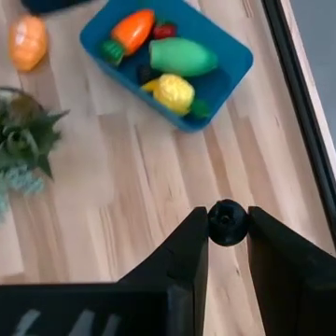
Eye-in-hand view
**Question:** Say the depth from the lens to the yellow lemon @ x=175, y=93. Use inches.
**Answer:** Close to 14.8 inches.

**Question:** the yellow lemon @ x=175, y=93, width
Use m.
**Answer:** Just about 0.057 metres.

